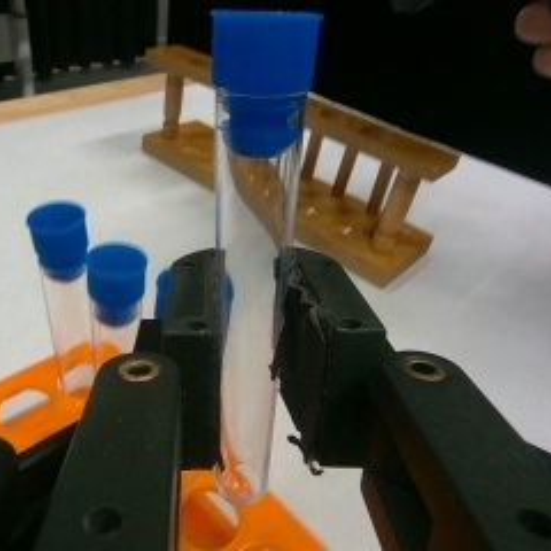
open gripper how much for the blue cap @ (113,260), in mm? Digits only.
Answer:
14
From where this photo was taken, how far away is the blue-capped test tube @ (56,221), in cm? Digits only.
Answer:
14.0
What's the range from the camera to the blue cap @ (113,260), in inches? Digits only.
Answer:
5.2
